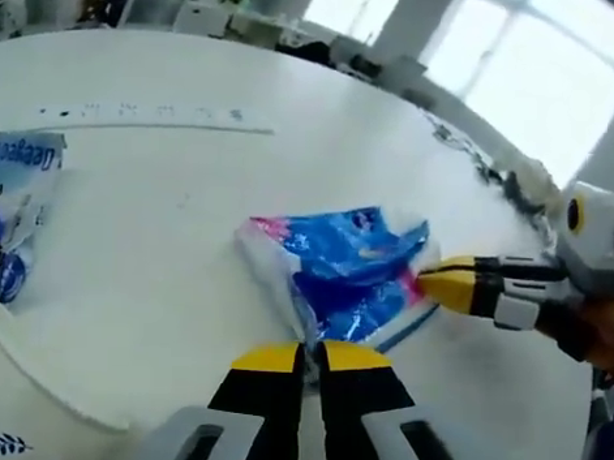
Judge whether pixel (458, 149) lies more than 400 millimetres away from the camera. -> Yes
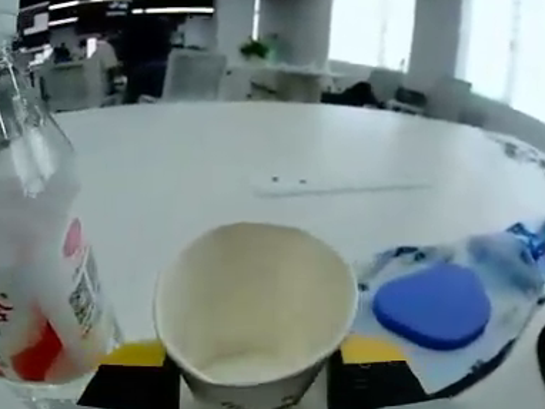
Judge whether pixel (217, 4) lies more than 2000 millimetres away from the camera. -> Yes
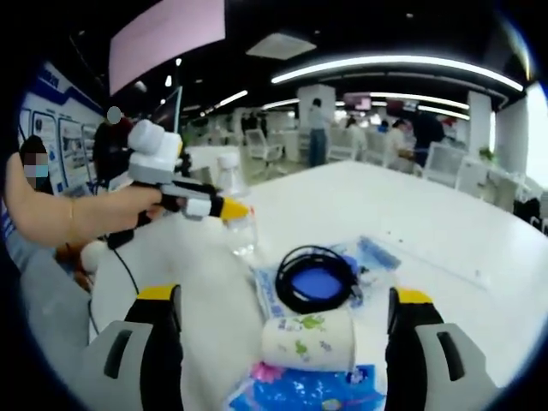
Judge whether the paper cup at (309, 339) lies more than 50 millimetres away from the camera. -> Yes
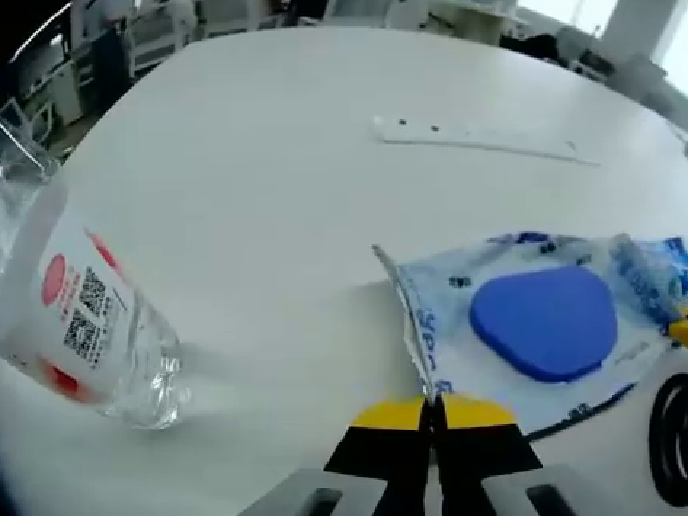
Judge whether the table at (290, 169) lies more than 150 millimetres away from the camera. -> Yes
